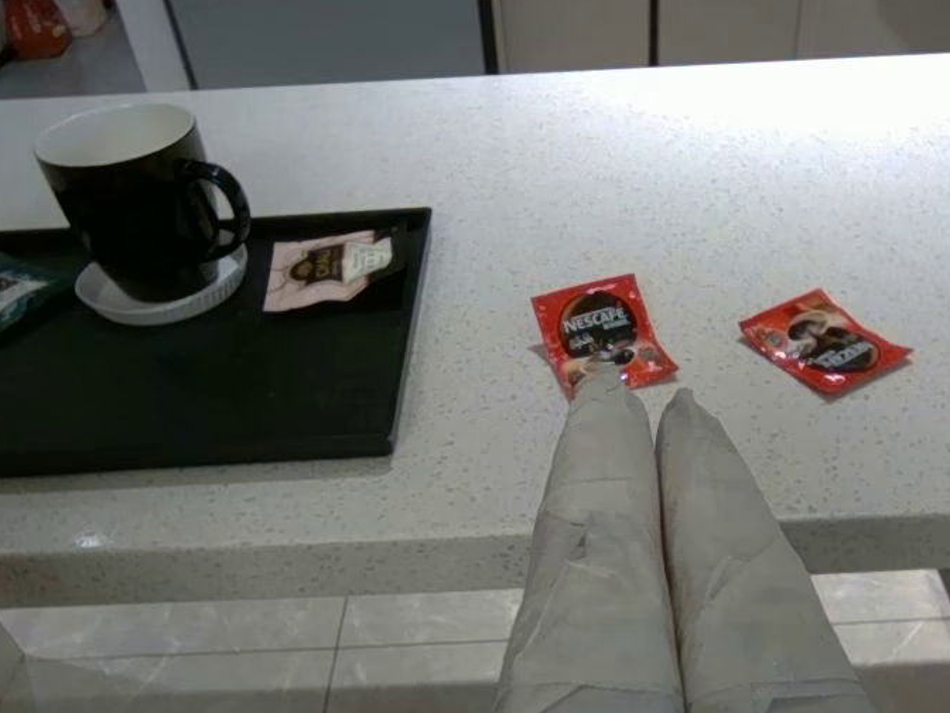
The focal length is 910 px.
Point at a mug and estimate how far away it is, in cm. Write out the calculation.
Position in the image: (133, 178)
Edge pixels: (80, 238), (202, 156)
Span in pixels = sqrt((202 - 80)^2 + (238 - 156)^2) = 147 px
Real span ≈ 8.7 cm
Depth = focal length * real span / span in pixels = 910 * 8.7 / 147 = 53.9 cm
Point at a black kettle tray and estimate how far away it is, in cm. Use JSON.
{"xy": [246, 384], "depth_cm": 50.9}
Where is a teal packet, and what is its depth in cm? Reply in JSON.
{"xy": [7, 287], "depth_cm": 57.8}
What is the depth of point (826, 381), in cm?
49.0
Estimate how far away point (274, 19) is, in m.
1.85
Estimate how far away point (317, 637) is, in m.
1.44
